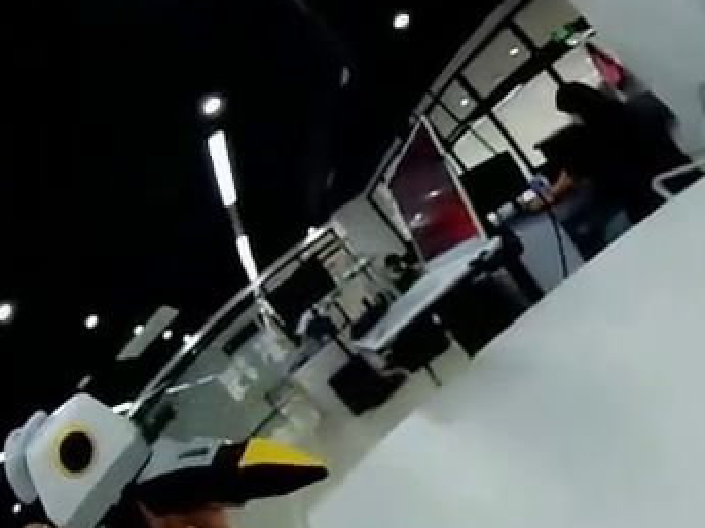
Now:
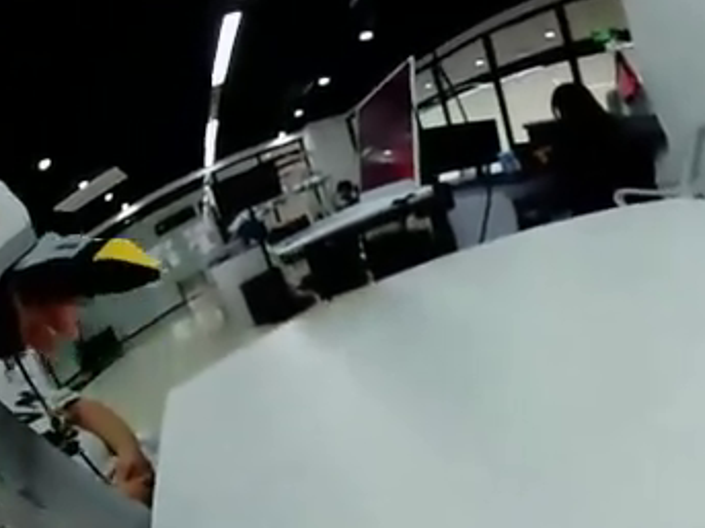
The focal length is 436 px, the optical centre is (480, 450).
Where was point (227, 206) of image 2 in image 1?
[287, 312]
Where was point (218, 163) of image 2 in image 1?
[262, 274]
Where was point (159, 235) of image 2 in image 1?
[229, 355]
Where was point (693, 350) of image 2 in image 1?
out of view
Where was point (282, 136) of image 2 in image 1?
[313, 232]
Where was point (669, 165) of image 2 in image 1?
[686, 136]
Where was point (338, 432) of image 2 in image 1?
[523, 525]
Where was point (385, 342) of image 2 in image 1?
[525, 412]
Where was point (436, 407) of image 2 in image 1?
[619, 473]
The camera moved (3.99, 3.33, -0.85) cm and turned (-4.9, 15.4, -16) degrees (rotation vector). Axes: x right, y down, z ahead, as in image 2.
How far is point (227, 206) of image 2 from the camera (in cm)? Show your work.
Match in image 1: (287, 312)
Lens distortion: too large to triangulate
Depth ≈ 240.9 cm
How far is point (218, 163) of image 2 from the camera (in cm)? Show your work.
Match in image 1: (262, 274)
Lens distortion: too large to triangulate
Depth ≈ 338.3 cm
